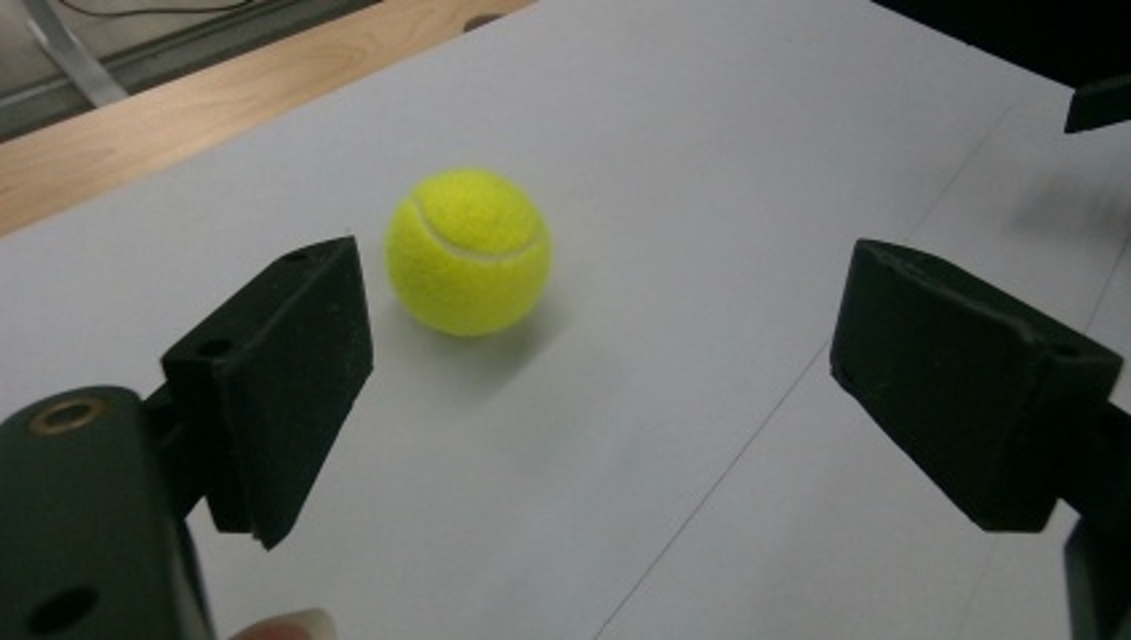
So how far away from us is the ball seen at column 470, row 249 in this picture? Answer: Maybe 0.205m.
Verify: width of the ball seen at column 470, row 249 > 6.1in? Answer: nope
